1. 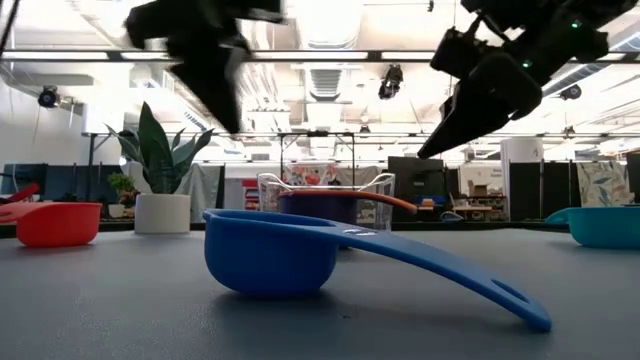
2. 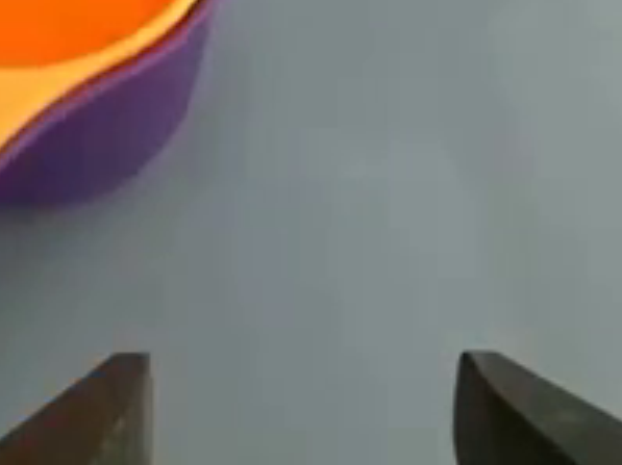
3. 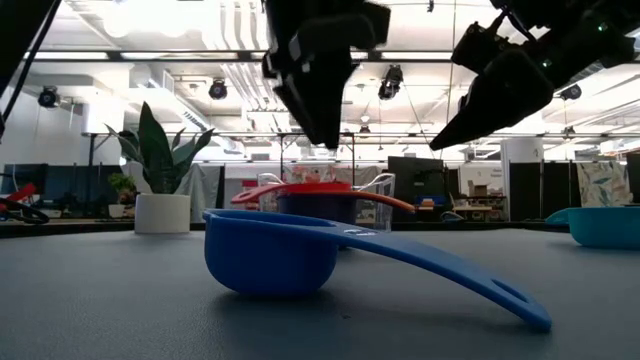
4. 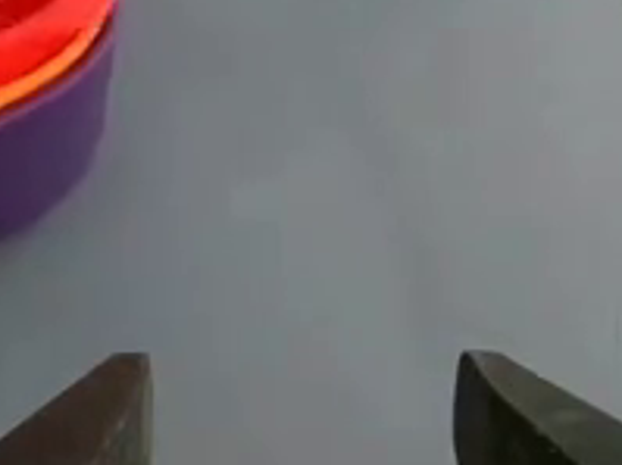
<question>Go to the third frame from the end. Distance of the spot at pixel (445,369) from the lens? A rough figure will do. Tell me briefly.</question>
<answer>Approximately 0.23 metres.</answer>
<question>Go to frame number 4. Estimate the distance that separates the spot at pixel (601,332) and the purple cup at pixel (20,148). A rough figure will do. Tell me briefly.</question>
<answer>Roughly 0.15 metres in a straight line.</answer>
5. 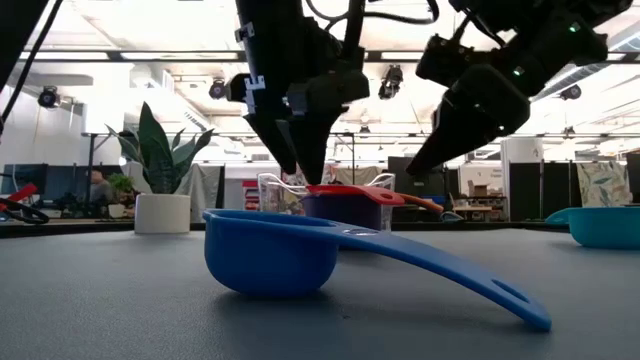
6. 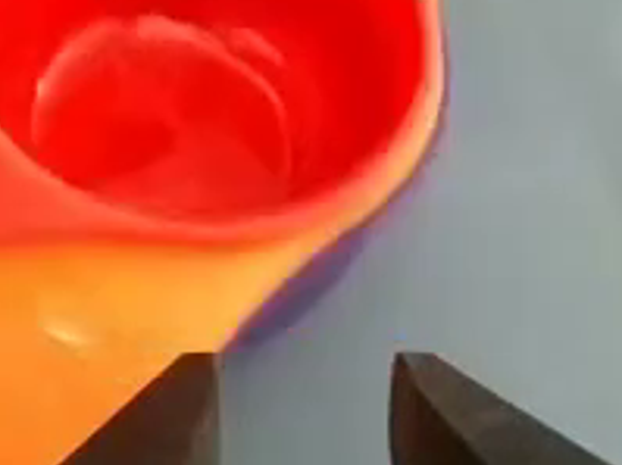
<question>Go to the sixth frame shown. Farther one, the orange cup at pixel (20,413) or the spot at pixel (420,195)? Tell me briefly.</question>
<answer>Probably the spot at pixel (420,195).</answer>
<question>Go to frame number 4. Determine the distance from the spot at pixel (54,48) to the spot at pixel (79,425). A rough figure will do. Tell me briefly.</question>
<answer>~0.14 metres</answer>
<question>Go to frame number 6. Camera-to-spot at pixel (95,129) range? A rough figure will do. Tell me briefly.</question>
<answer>Looks like 0.19 metres.</answer>
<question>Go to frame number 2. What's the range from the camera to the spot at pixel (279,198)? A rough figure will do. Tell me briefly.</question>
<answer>The depth is 0.24 metres.</answer>
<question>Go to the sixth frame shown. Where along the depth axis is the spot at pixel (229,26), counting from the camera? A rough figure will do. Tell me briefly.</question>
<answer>Close to 0.19 metres.</answer>
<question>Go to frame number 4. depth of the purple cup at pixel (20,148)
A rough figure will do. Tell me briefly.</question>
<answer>0.23 metres from the camera.</answer>
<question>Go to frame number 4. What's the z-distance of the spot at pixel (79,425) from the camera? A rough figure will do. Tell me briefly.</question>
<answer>Roughly 0.08 metres.</answer>
